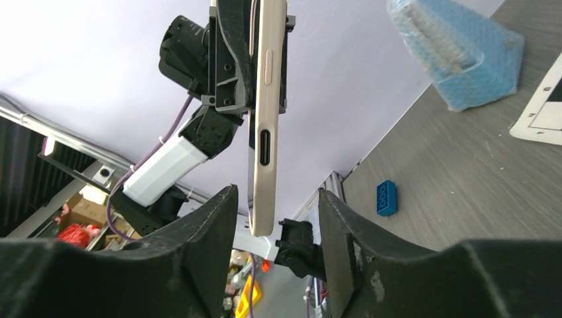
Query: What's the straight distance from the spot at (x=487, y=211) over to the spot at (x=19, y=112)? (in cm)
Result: roughly 106.8 cm
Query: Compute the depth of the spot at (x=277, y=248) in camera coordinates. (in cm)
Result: roughly 52.2 cm
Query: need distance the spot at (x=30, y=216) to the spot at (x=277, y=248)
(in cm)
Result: roughly 436.1 cm
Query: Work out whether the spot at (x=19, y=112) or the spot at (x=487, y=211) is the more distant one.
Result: the spot at (x=19, y=112)
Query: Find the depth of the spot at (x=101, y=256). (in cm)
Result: roughly 4.2 cm
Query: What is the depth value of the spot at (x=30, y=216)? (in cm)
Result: roughly 352.2 cm
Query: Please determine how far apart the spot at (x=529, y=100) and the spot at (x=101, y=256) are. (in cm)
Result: roughly 50.9 cm
